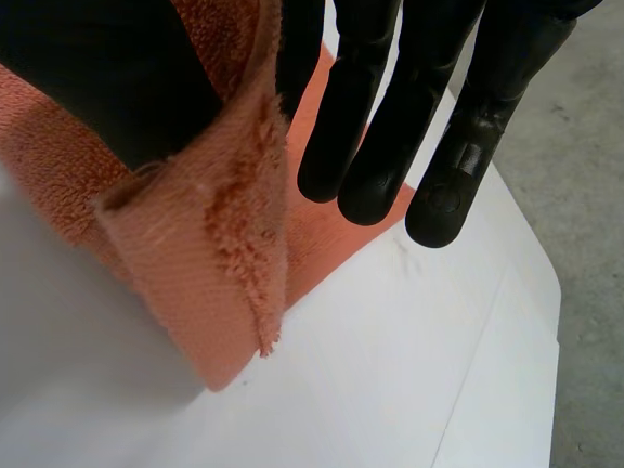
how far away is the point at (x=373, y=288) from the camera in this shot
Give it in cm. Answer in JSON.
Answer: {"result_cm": 29.2}
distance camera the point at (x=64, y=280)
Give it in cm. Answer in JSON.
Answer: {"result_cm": 15.6}
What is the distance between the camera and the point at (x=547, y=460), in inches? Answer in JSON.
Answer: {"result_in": 14.7}
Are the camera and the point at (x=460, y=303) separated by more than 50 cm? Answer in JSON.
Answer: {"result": false}
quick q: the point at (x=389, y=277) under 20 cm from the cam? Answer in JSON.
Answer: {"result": false}
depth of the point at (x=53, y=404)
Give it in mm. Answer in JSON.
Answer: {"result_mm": 139}
